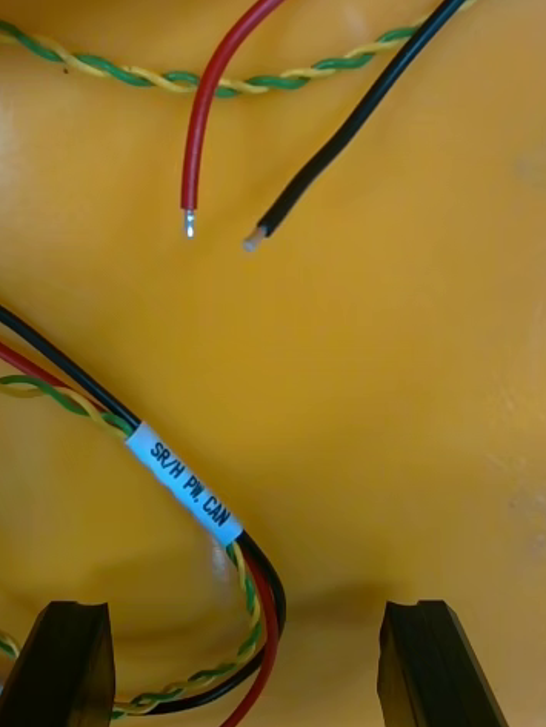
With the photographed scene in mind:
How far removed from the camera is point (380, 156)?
0.257ft

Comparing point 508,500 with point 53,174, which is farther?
point 508,500

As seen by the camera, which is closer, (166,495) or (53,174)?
(53,174)

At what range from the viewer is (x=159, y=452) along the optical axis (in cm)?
9.4

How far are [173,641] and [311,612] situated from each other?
0.03 metres

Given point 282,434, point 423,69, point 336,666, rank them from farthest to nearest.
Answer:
point 336,666 > point 282,434 > point 423,69

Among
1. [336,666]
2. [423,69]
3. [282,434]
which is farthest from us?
[336,666]

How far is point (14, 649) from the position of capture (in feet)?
0.37

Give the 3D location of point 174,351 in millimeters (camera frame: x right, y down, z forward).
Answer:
(-14, -2, 89)

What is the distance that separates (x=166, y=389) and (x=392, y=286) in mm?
37

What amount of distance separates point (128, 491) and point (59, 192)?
0.05 meters

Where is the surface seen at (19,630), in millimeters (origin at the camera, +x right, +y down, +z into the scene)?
(-47, 49, 112)

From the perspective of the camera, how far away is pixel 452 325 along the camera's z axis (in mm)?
89

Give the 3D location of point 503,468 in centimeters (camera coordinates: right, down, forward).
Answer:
(3.7, 1.7, 10.1)

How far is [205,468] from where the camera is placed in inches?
3.86

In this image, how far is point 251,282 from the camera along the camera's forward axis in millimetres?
85

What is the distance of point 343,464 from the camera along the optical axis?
3.90 inches

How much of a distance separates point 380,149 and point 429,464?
0.05 m

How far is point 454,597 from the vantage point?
0.370 feet

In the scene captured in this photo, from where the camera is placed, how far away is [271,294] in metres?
0.09

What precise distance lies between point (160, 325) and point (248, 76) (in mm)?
36

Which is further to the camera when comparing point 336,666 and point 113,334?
point 336,666

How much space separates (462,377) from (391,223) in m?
0.03
